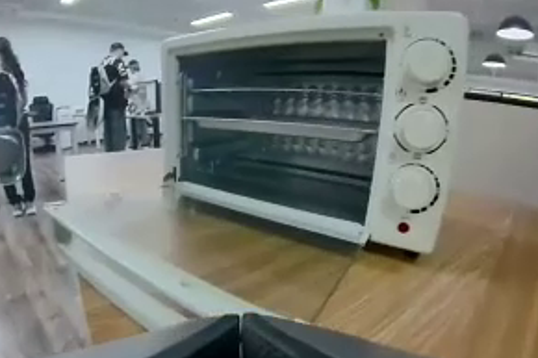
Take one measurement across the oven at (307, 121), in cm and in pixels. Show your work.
Physical size ≈ 26.1 cm
Endpoints: (296, 228), (320, 11)
Size in the image = √((320 - 296)² + (228 - 11)²) = 218 px
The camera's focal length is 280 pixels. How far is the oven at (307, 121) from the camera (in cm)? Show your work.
Depth = focal length · physical size / size in the image = 280 · 26.1 / 218 = 33.5 cm
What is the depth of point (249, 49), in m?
0.35
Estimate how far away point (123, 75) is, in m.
3.24
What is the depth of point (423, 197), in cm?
25.5
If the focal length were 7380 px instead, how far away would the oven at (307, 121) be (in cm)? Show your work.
Depth = focal length · physical size / size in the image = 7380 · 26.1 / 218 = 883.6 cm
